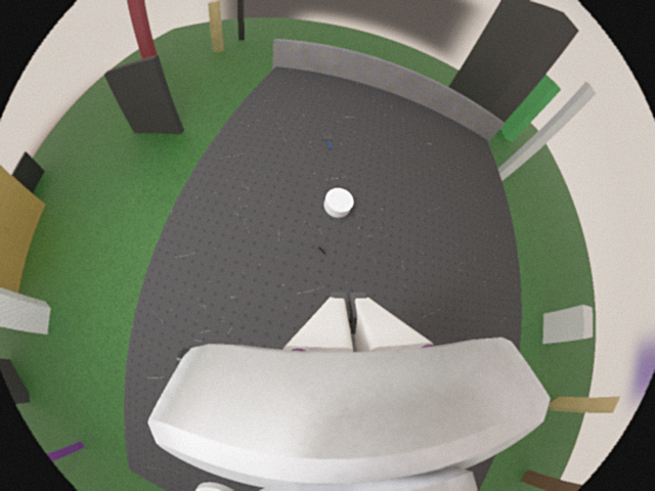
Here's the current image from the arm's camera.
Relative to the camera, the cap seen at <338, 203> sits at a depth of thirty-six centimetres.
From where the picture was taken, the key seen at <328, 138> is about forty-four centimetres away.
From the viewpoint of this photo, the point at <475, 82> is one hundred eight centimetres away.
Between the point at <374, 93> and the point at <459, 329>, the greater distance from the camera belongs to the point at <374, 93>.
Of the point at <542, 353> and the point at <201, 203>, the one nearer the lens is the point at <201, 203>.
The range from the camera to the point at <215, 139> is forty centimetres.
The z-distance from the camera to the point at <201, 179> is thirty-six centimetres.
